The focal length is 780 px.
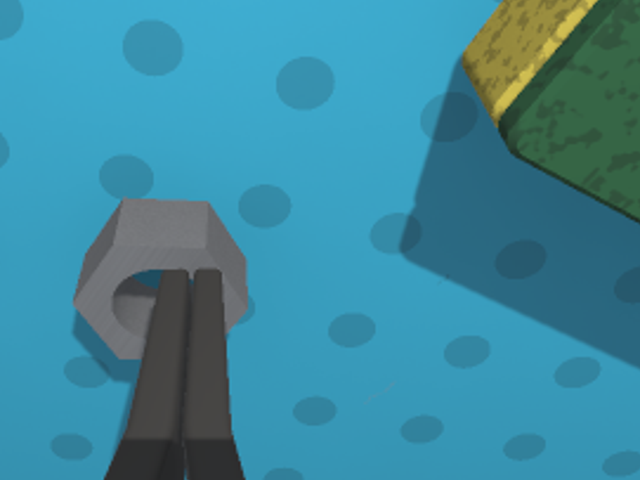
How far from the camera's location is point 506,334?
16.0 centimetres

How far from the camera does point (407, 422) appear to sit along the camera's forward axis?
17.4cm

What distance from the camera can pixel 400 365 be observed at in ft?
0.536

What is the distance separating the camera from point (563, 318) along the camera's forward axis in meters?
0.158

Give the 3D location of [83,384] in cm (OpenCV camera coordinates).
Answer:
(-4.9, 3.0, 16.0)

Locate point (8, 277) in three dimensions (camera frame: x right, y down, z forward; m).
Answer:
(-0.058, 0.007, 0.141)

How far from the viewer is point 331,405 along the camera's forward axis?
16.9cm

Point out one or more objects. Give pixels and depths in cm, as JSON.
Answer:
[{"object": "nut", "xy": [154, 244], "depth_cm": 12.3}]

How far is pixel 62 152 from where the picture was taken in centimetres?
12.6

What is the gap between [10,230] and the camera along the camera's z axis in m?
0.135

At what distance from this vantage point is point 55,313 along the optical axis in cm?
14.7
